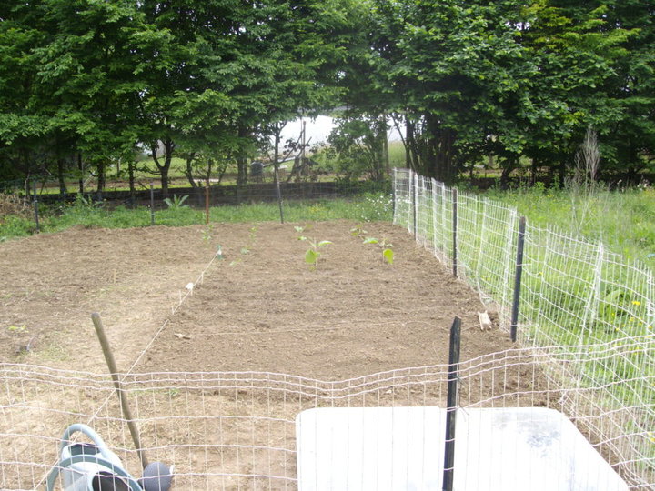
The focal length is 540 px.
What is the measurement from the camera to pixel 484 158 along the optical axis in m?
13.7

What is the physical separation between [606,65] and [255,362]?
422 inches

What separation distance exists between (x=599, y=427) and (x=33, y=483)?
3167mm

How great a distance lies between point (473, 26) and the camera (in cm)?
1091

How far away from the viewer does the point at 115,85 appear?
11000 millimetres

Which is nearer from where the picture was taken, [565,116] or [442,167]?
[565,116]

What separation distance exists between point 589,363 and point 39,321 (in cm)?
481

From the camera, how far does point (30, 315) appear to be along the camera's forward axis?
5.36m

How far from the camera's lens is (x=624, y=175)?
531 inches

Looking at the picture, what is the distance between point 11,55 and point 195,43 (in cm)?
356

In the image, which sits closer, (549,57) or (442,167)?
(549,57)

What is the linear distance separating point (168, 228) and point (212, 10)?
5194 mm

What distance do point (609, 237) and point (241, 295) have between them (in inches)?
183

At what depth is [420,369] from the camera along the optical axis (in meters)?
3.88

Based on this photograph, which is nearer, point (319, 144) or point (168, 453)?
point (168, 453)

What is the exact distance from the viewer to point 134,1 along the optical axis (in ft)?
34.9

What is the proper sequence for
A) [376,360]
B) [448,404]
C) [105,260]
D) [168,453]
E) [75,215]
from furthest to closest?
[75,215], [105,260], [376,360], [168,453], [448,404]

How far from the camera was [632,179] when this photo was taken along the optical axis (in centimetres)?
1343

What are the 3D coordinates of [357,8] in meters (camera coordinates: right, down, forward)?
(0.68, -5.28, 12.05)

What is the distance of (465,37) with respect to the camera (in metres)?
10.6

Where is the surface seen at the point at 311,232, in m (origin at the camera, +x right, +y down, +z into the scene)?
(-0.28, -0.23, 9.44)

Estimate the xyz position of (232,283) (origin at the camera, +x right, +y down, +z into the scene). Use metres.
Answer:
(-1.10, 0.44, 6.24)

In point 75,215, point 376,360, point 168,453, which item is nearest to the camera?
point 168,453
